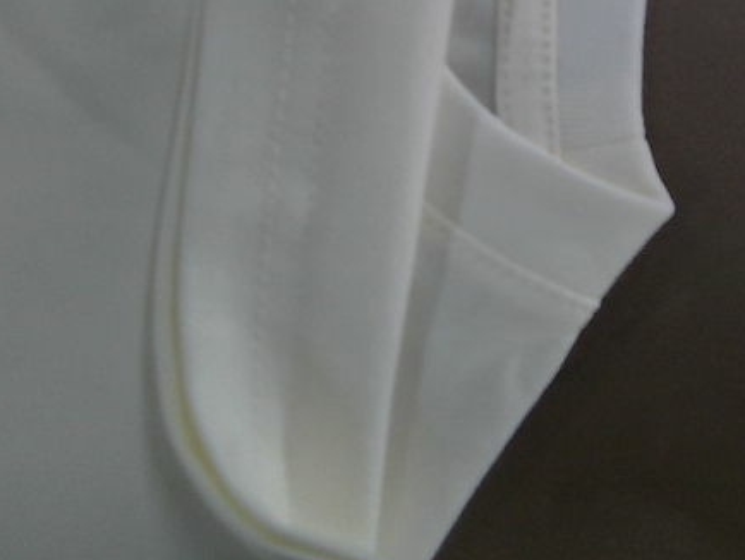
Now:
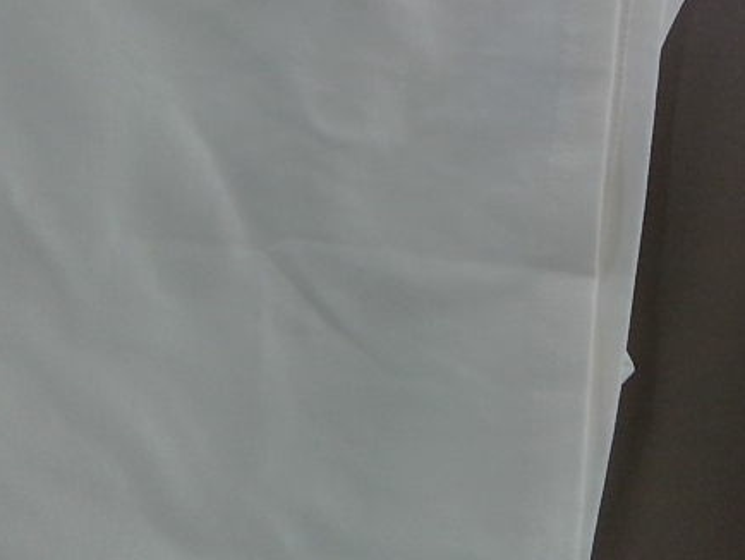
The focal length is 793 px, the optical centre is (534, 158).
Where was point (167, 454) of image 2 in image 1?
out of view
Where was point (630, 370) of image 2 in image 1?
[665, 211]
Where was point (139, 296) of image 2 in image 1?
out of view
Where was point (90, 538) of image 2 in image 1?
out of view
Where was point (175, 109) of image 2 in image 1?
out of view
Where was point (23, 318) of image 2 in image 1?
out of view
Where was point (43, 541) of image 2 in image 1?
out of view
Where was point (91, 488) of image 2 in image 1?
out of view
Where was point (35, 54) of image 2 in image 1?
out of view
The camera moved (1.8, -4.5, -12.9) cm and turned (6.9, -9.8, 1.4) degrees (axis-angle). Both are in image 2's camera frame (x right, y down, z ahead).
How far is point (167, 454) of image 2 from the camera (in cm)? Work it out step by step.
In image 1: out of view, so can't triangulate
Depth ≈ 26.5 cm
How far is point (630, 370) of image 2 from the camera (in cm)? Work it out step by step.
In image 1: (665, 211)
Lens distortion: small
With the camera's turn undone = (665, 211) rotated by (-6.9, 9.8, -1.4) degrees = (816, 308)
Disparity in x = 816 - 630 = 186 px
Pixels from centre = 816 - 534 = 282 px
Depth = (focal length × move right - pixels from centre × move ahead) / disparity = (793 × 1.8 - 282 × (-12.9)) / 186 = (1427.4 - (-3637.8)) / 186 = 5065.2 / 186 = 27.2 cm
